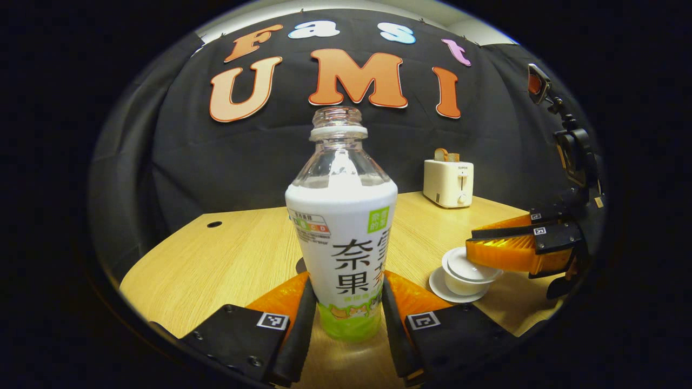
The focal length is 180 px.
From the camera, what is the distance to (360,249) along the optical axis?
8.1cm

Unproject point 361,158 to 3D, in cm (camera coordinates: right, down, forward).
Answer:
(0.8, -2.1, 8.2)

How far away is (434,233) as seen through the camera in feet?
1.06

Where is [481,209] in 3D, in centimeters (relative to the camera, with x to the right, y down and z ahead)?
(44.4, 4.8, 43.2)

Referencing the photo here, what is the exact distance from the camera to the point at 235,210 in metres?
0.54

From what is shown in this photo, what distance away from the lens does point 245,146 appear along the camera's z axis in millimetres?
474

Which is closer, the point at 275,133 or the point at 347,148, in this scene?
the point at 347,148

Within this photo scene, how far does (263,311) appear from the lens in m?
0.07

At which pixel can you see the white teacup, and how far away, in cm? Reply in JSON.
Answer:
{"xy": [462, 273], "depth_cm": 12.6}

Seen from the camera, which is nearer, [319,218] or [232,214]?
[319,218]

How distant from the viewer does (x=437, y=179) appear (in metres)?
0.49

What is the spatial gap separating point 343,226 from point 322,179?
0.03 m

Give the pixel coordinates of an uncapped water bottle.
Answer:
(341,232)

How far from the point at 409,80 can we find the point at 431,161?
1.156 feet

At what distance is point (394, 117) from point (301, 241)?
568 millimetres

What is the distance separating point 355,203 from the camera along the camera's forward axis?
7.0 cm

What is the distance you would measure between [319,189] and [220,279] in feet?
0.88

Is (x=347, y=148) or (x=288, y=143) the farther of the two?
(x=288, y=143)

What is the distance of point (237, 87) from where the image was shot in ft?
1.29
